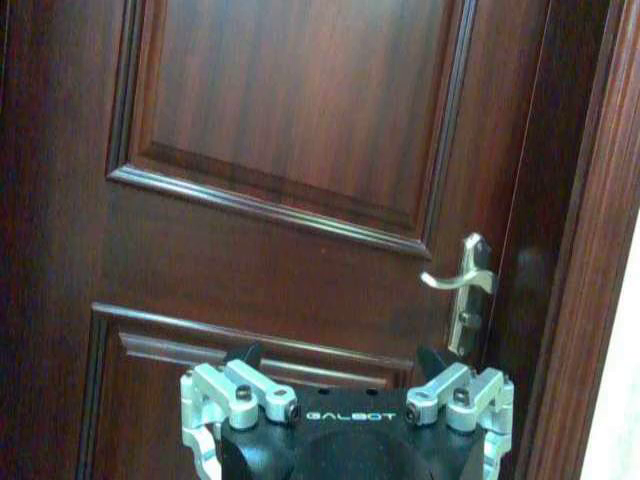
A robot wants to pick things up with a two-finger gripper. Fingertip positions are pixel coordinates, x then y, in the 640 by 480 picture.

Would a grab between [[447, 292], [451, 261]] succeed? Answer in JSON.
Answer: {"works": true}

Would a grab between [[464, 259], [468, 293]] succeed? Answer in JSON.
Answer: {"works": true}

